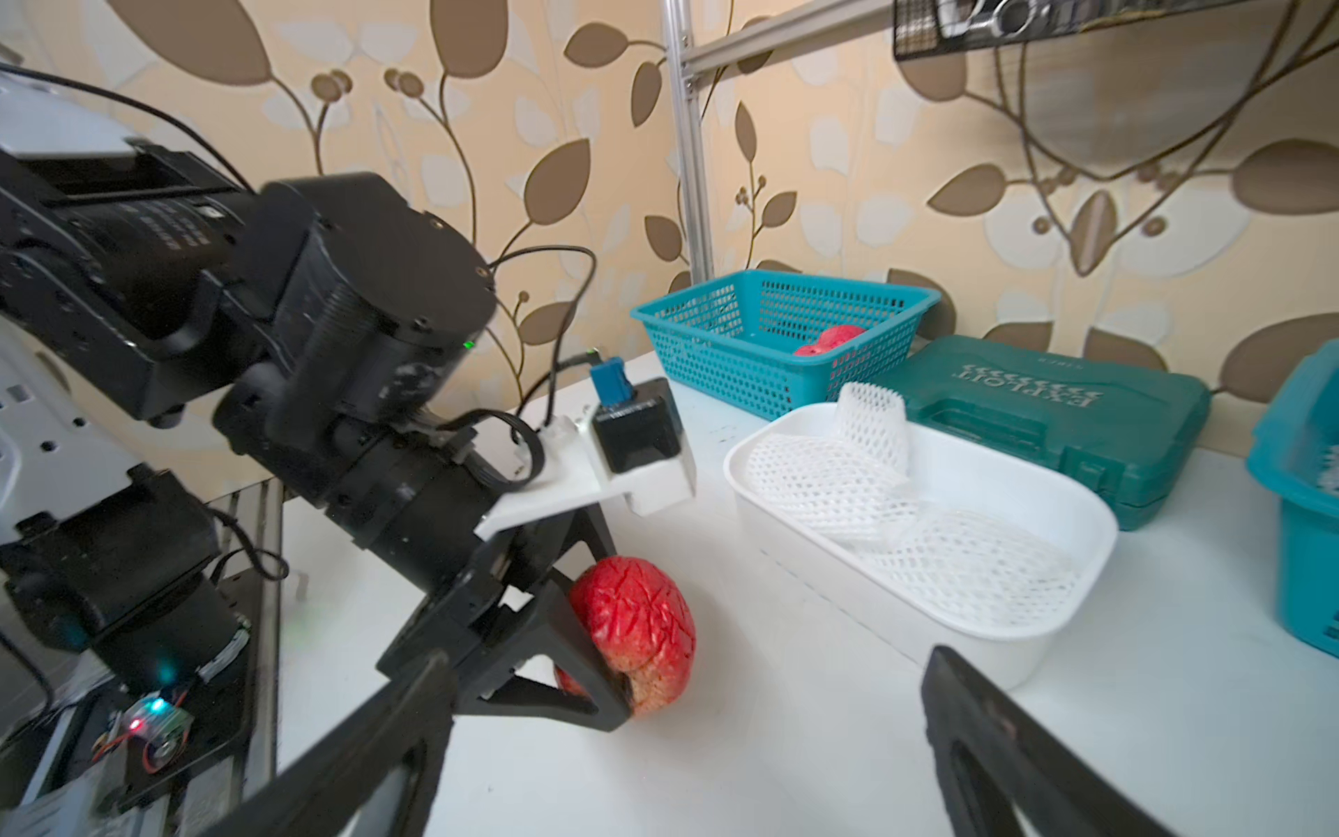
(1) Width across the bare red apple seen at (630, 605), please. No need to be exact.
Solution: ~45 millimetres.
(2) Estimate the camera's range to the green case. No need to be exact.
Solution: ~386 millimetres.
